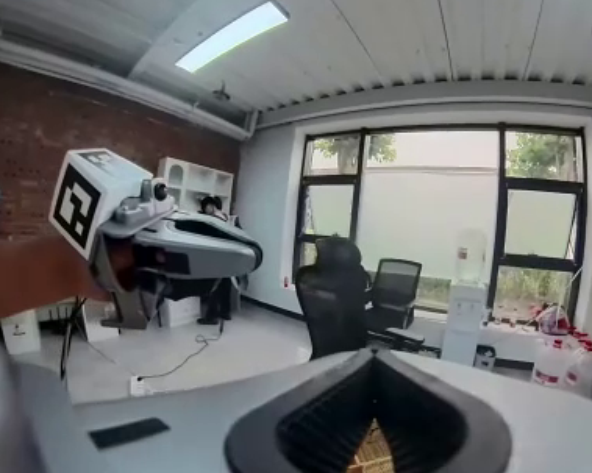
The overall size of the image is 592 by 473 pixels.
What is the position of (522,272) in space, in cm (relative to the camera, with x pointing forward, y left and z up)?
(170.0, -231.2, -40.1)

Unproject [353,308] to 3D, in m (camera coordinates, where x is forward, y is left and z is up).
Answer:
(1.346, -0.328, -0.432)

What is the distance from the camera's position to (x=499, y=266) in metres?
1.831

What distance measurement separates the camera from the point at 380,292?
2.274 m

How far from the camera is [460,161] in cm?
217.2

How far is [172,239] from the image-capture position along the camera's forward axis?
203 mm

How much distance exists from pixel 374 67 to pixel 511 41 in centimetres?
135.5

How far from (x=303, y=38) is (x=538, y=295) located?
11.600ft

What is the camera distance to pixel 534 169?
1.614 meters

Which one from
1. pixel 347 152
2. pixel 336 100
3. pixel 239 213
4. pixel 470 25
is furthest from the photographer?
pixel 239 213

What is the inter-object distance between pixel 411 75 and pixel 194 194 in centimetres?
304.5

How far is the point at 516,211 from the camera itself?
1751 mm

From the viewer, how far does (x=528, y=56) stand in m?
1.068

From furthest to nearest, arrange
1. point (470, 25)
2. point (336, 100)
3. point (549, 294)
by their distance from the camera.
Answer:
point (336, 100)
point (549, 294)
point (470, 25)

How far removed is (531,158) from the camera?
163.2 centimetres

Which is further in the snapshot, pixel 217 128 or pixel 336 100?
pixel 217 128

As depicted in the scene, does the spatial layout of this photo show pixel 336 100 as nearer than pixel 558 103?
No

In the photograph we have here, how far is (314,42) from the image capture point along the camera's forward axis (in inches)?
74.00

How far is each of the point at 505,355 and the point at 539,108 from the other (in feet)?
8.440

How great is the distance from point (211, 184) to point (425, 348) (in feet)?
11.307

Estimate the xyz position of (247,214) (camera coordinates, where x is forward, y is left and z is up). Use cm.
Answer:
(385.1, 76.6, 34.0)

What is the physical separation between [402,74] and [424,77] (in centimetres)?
24.1
